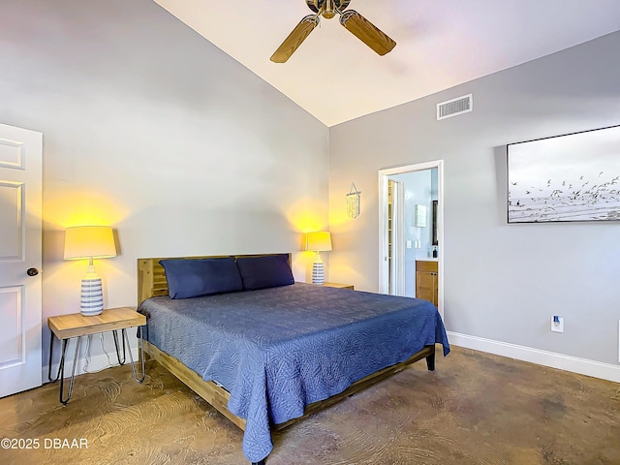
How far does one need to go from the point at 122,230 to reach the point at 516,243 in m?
3.67

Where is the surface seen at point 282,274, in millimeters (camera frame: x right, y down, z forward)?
(-320, 489, 3994)

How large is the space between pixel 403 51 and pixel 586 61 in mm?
1491

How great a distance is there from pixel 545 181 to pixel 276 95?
3.14m

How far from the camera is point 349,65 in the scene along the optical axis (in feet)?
12.0

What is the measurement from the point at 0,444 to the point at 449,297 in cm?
372

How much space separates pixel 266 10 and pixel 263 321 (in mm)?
2722

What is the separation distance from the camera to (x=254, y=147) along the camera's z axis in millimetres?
4176

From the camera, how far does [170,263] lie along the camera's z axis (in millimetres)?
3281

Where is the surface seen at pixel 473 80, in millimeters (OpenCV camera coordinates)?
(1661, -1543, 3506)

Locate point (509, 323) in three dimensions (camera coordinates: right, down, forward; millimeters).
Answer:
(1895, 862, 3279)

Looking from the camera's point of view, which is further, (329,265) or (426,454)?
(329,265)

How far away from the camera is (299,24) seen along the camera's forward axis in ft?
7.59

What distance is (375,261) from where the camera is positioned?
176 inches

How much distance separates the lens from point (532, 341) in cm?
314

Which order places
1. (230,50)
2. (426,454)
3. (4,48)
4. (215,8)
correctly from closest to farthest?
(426,454) < (4,48) < (215,8) < (230,50)

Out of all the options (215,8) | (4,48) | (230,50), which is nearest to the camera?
(4,48)

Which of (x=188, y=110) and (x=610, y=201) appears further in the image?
(x=188, y=110)

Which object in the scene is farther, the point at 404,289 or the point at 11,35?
the point at 404,289

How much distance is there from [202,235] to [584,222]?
3.53 m

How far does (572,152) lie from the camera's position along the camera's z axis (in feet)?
9.44

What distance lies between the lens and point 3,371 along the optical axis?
2445 mm

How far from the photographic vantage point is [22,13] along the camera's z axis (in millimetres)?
2648
